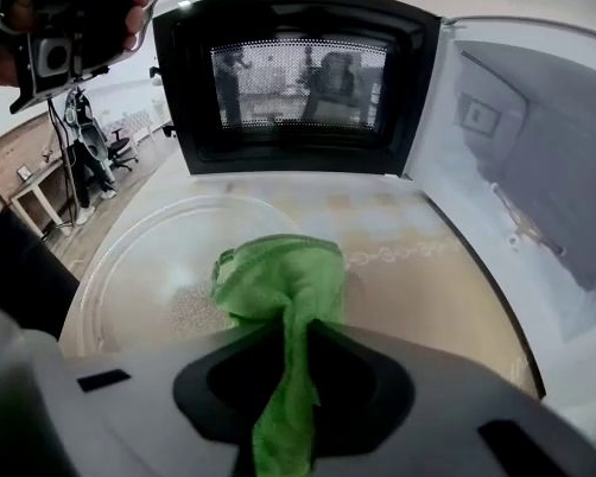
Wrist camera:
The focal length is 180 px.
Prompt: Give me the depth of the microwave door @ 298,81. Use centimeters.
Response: 18.0 cm

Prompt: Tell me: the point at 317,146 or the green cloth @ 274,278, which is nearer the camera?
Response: the green cloth @ 274,278

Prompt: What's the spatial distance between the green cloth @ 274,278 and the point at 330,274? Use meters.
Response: 0.038 m

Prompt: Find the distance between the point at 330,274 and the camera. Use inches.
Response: 4.8 in

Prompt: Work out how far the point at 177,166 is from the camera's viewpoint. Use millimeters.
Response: 313 mm

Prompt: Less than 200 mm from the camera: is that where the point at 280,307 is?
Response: yes

